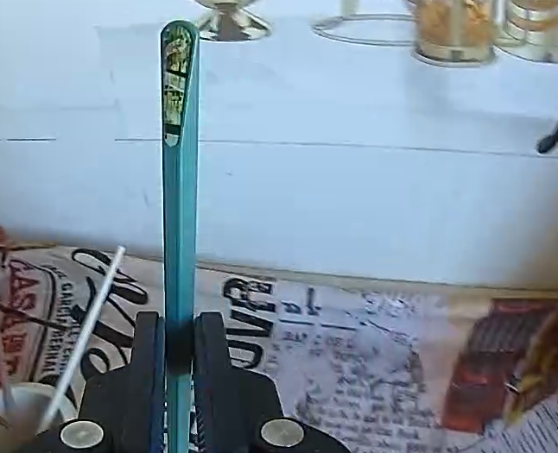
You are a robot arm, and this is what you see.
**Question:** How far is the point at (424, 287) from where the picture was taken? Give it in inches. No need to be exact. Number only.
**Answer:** 17

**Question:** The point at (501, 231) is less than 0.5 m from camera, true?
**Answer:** yes

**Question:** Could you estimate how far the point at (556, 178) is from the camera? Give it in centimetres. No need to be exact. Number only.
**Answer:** 35

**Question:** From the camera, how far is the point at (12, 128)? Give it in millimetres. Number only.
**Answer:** 424

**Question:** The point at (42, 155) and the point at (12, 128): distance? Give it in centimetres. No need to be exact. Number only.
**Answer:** 4

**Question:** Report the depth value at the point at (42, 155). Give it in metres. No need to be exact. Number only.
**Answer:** 0.44

